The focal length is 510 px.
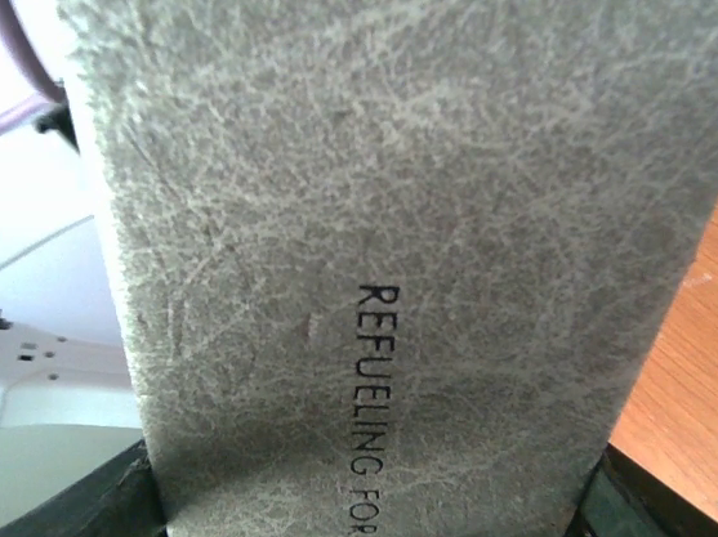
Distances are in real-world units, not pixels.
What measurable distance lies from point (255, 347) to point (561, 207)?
0.122 feet

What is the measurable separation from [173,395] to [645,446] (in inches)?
12.92

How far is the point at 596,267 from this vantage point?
0.06 m

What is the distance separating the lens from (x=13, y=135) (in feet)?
0.80

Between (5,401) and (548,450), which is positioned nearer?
(548,450)

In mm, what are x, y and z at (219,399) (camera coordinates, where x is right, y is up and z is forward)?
(-17, -16, 62)

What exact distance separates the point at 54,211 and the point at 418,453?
0.884 ft

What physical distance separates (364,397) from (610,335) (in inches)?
1.21

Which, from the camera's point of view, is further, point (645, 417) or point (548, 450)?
point (645, 417)

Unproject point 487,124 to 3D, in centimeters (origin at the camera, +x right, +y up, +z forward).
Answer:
(1.2, 1.4, 4.7)

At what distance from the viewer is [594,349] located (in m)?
0.06

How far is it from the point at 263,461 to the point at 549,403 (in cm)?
3.9

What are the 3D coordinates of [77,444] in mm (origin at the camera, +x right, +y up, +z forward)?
(-593, -372, 1057)

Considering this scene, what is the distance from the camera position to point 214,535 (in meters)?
0.08

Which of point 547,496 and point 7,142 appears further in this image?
point 7,142

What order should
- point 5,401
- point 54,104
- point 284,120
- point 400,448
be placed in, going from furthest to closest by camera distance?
point 5,401 > point 54,104 > point 400,448 > point 284,120

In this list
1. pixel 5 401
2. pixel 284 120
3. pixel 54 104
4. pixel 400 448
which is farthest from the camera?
pixel 5 401

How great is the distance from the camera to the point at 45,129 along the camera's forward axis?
24.1 centimetres

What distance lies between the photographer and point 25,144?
24.4 cm

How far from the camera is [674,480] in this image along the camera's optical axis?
288 millimetres

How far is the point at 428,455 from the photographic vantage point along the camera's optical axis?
6.9 cm

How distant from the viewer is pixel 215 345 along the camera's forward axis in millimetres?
59

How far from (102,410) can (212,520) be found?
0.35m
